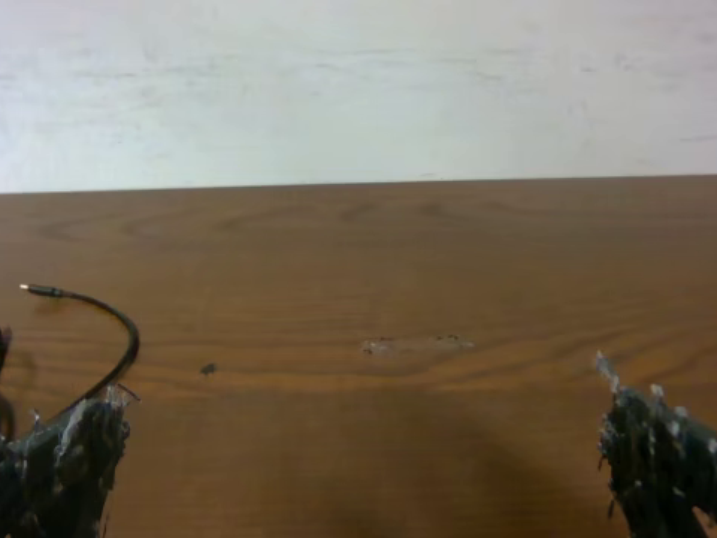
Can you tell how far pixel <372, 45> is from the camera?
53.2cm.
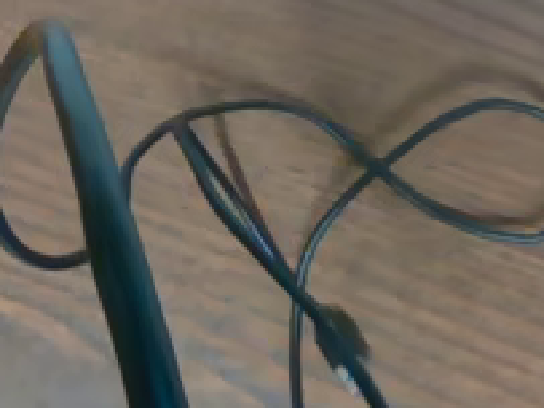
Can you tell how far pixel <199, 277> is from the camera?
39.6cm.
